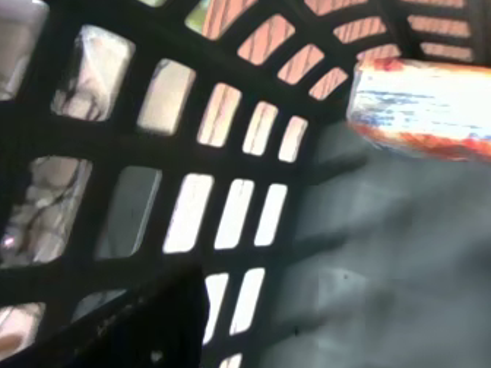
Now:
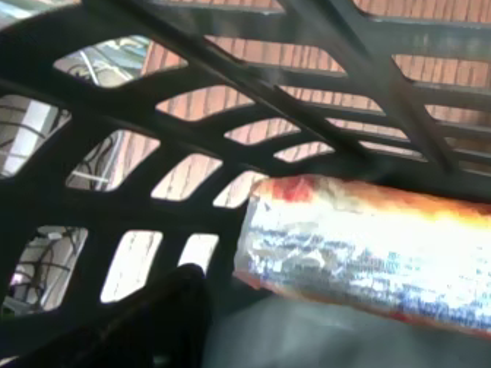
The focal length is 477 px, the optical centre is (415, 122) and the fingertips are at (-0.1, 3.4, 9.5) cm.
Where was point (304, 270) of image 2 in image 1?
[402, 115]
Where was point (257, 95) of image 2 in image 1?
out of view
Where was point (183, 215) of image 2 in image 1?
[291, 97]
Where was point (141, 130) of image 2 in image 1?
[289, 17]
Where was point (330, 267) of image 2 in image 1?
[421, 112]
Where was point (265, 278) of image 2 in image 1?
[372, 123]
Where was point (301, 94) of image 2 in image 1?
out of view
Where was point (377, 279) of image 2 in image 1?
[454, 118]
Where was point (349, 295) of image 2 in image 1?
[435, 130]
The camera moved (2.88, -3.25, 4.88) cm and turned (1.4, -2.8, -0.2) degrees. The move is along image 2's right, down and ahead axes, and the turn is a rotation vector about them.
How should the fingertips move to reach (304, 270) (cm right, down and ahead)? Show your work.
In image 1: (402, 115)
Lens distortion: small
Without the rotation = (402, 115) rotated by (-1.4, 2.8, 0.2) degrees = (425, 127)
Shift in y = 127 - 270 = -143 px
Pixels from centre = 127 - 122 = 5 px
Depth = (focal length * move down - pixels from centre * move ahead) / shift = (477 * (-3.25) - 5 * 4.88) / (-143) = (-1550.25 - 24.4) / (-143) = -1574.65 / (-143) = 11.0 cm
Right of the camera = (x - centre x) * depth / focal length = (304 - 415) * 11.0 / 477 = -2.6 cm
Down from the camera = (y - centre y) * depth / focal length = (270 - 122) * 11.0 / 477 = 3.4 cm
From the fingertips = (right, down, depth) - fingertips = (-2.6, 3.4, 11.0) - (-0.1, 3.4, 9.5) = (-2.5, 0.0, 1.5) cm
Between the fingers? maybe
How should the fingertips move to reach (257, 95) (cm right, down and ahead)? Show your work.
In image 1: out of view, so can't triangulate
Estimated depth ~ 10.5 cm
Right of the camera = (x - centre x) * depth / focal length = (257 - 415) * 10.5 / 477 = -3.5 cm
Down from the camera = (y - centre y) * depth / focal length = (95 - 122) * 10.5 / 477 = -0.6 cm
From the fingertips = (right, down, depth) - fingertips = (-3.5, -0.6, 10.5) - (-0.1, 3.4, 9.5) = (-3.4, -4.0, 1.0) cm
Between the fingers? no
